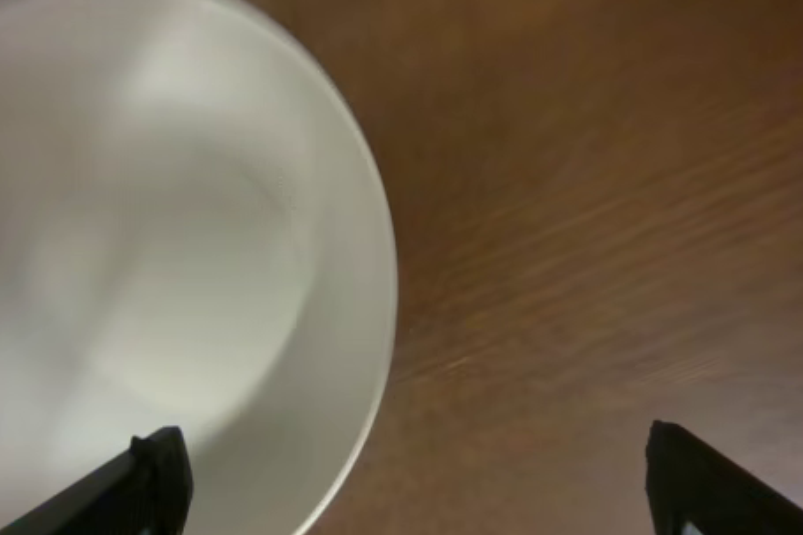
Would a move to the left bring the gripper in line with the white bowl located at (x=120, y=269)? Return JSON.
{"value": true}

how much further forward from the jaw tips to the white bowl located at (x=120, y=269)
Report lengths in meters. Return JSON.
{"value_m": 0.131}

